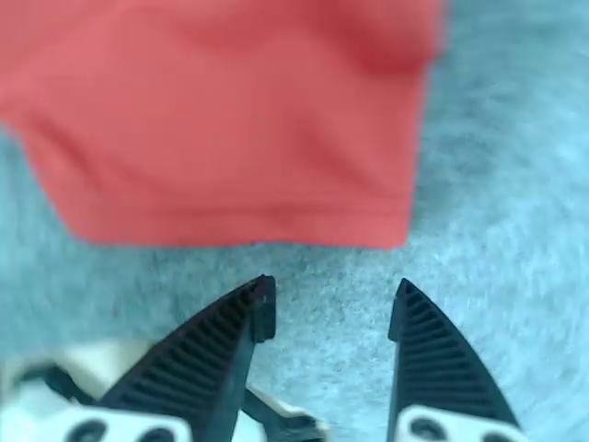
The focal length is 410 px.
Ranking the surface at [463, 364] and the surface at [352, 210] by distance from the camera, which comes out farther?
The surface at [352, 210].
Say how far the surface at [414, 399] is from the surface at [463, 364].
0.016 metres.
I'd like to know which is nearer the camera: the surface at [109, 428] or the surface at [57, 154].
The surface at [109, 428].
